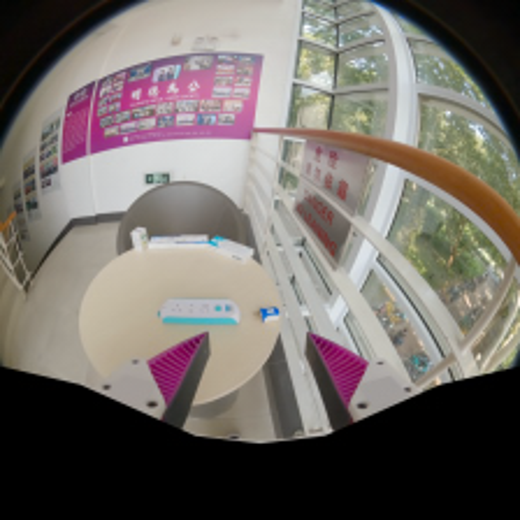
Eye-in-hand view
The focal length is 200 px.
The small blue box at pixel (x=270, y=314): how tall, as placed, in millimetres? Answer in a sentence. It's 22 millimetres tall.
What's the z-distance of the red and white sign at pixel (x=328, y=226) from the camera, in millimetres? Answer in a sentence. It's about 558 millimetres away.
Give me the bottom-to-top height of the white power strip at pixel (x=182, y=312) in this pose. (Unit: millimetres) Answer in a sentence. I'd say 32 millimetres.
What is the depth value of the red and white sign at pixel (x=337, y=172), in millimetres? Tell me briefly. About 484 millimetres from the camera.
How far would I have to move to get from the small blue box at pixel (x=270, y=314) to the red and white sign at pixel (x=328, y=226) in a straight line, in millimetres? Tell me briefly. approx 296 millimetres
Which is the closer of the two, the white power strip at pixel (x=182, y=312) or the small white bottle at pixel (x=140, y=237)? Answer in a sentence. Pretty sure it's the white power strip.
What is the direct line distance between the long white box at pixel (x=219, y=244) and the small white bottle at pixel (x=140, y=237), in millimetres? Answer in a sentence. It comes to 289 millimetres.
